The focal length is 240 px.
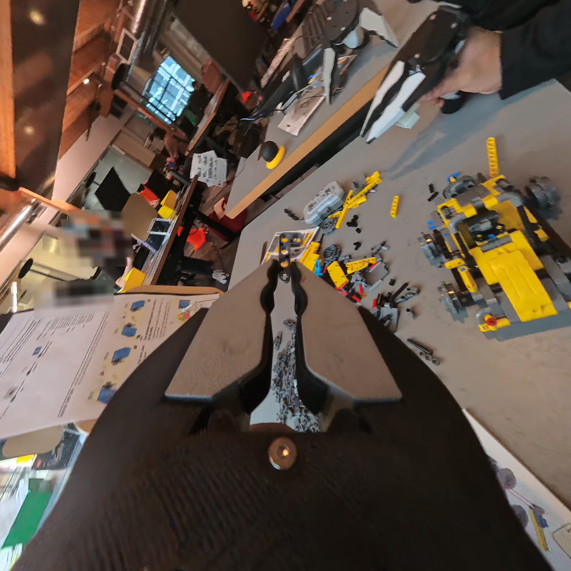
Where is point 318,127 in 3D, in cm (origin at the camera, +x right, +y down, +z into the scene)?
(8.1, -38.4, 58.1)

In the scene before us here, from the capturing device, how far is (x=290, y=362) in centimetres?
42.7

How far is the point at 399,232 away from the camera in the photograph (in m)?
0.384

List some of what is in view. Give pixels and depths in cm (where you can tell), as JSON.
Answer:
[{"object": "sticker sheet", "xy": [304, 238]}, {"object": "grey table", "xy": [463, 386], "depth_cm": 24.8}, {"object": "short black holed beam", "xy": [285, 249], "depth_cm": 15.0}]

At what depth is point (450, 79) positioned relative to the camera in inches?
13.40

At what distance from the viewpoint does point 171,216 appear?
220.0 cm

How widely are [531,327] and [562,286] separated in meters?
0.049

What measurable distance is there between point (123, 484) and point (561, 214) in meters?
0.391

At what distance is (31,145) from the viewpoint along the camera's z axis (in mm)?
4405

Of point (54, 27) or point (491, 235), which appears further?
point (54, 27)

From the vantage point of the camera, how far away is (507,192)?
0.677 ft

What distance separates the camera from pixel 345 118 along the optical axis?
55.8cm

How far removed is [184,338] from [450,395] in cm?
8.2

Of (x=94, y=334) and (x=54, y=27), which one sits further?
(x=54, y=27)

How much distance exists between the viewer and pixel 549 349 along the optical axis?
0.706 ft

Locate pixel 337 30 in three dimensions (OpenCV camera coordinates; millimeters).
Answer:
(109, -532, 500)

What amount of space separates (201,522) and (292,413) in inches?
14.75

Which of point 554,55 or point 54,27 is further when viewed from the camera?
point 54,27
